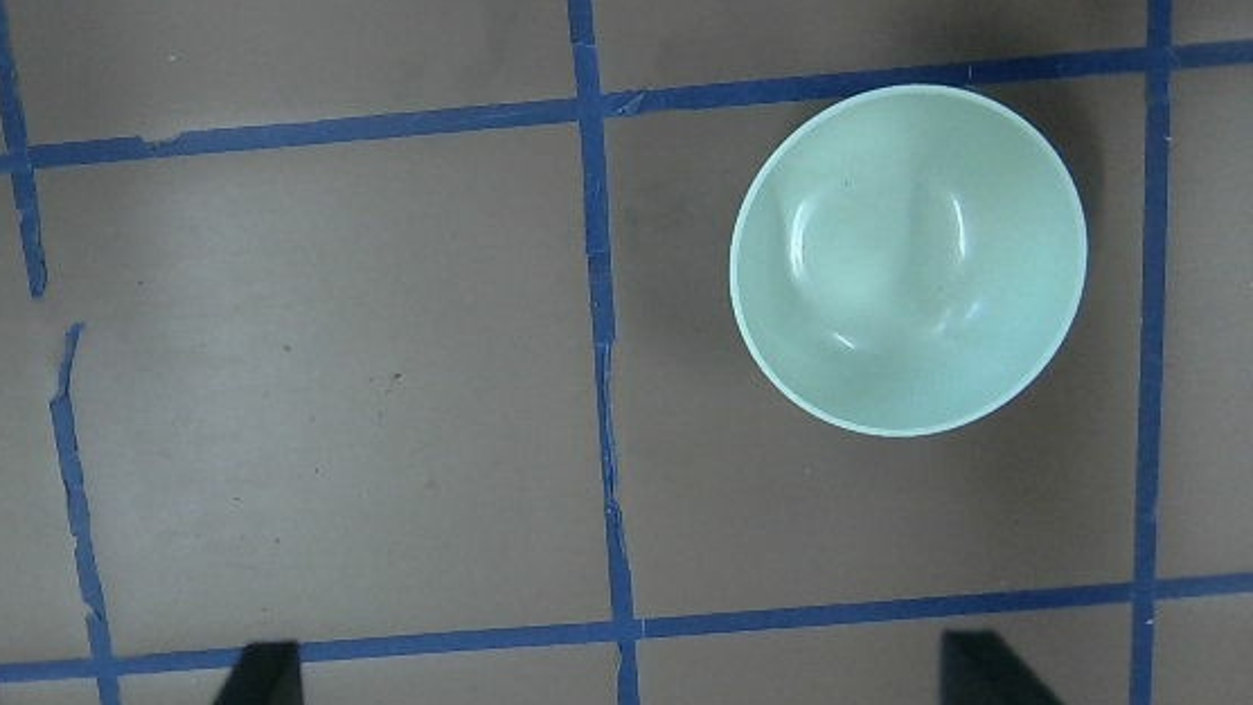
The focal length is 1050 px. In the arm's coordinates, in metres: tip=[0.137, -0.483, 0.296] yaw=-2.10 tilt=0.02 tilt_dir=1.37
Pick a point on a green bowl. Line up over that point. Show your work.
Green bowl: at (909, 237)
Spot straight below the gripper: (577, 332)
Error right in the image ~ 0.141 m
Error up in the image ~ 0.040 m
Image right, in the arm's axes = (cos(yaw), sin(yaw)) = (cos(-2.10), sin(-2.10)) = (-0.505, -0.863)
Image up, in the arm's axes = (-sin(yaw), cos(yaw)) = (0.863, -0.505)
Move = error right * image right + error up * image up = 0.141 * (-0.505, -0.863) + 0.040 * (0.863, -0.505) = (-0.037, -0.142) m
Target = tip + move = (0.137, -0.483) + (-0.037, -0.142) = (0.100, -0.625) m
Length of the move = sqrt((-0.037)**2 + (-0.142)**2) = 0.147 m
Lined up to begin with (within 0.02 m)? 0.147 >= 0.02, so no
